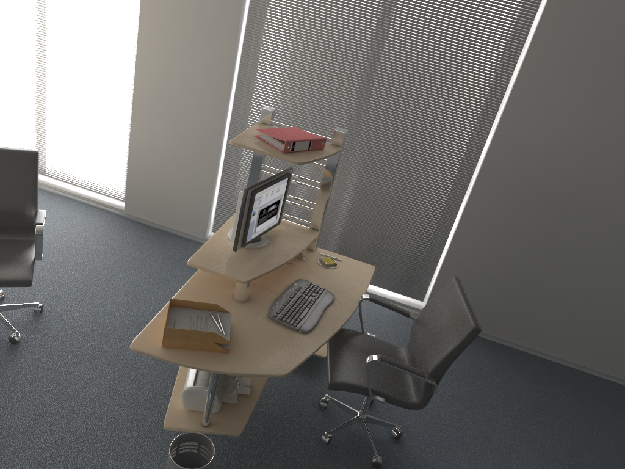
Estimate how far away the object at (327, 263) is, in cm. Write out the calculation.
Edges: (318, 262), (336, 262)
Physical size ≈ 12.0 cm
Size in pixels = 336 − 318 = 18 px
Focal length ≈ 540 px
Distance = focal length × physical size / size in pixels = 540 × 12.0 / 18 = 360.0 cm
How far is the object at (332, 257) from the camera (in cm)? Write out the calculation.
Edges: (319, 253), (341, 260)
Physical size ≈ 15.1 cm
Size in pixels = √((341 − 319)² + (260 − 253)²) = 23 px
Distance = focal length × physical size / size in pixels = 540 × 15.1 / 23 = 354.5 cm
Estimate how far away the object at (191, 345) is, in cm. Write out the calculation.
Edges: (162, 342), (228, 348)
Physical size ≈ 31.9 cm
Size in pixels = √((228 − 162)² + (348 − 342)²) = 66 px
Distance = focal length × physical size / size in pixels = 540 × 31.9 / 66 = 261.0 cm
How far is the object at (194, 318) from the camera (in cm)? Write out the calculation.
Edges: (166, 318), (230, 324)
Physical size ≈ 30.7 cm
Size in pixels = √((230 − 166)² + (324 − 318)²) = 64 px
Distance = focal length × physical size / size in pixels = 540 × 30.7 / 64 = 259.0 cm
